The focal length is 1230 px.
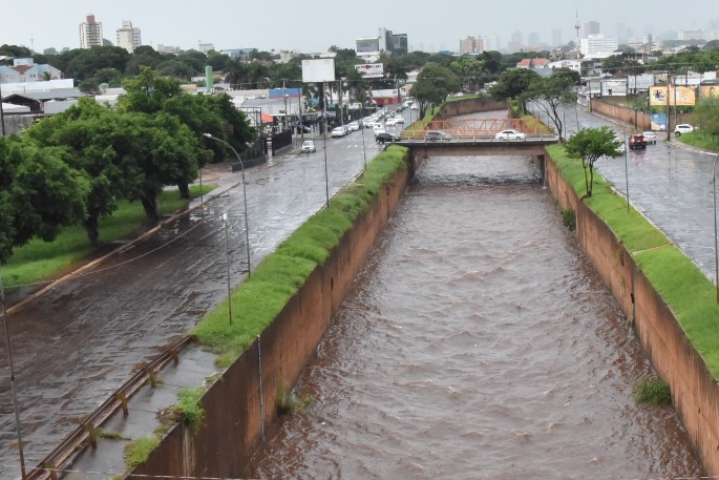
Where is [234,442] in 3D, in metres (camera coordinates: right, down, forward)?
(-2.52, 4.13, 25.30)

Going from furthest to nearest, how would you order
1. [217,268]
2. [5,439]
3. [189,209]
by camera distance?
[189,209] → [217,268] → [5,439]

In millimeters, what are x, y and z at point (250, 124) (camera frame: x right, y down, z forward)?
(-6716, -7165, 78060)

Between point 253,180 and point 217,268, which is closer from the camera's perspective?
point 217,268

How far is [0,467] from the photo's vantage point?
21.1 meters

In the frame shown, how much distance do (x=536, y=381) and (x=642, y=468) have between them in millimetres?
6617

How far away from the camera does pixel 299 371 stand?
1308 inches

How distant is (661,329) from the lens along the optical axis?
30.2 meters

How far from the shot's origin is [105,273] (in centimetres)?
4106

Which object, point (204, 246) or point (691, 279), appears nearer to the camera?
point (691, 279)

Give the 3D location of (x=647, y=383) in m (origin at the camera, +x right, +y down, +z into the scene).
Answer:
(6.91, 3.46, 29.12)

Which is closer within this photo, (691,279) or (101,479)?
(101,479)

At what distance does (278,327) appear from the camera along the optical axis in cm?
3039

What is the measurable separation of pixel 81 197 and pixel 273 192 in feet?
86.5

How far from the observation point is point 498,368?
32524mm

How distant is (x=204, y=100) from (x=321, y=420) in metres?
40.7

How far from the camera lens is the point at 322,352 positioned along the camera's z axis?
118 ft

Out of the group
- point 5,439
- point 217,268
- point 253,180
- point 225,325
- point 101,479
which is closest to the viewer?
point 101,479

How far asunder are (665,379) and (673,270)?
5.49 m

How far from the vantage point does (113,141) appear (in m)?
48.9

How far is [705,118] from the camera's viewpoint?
242ft

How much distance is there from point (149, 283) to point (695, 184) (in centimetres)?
2963

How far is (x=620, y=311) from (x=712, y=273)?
4479mm
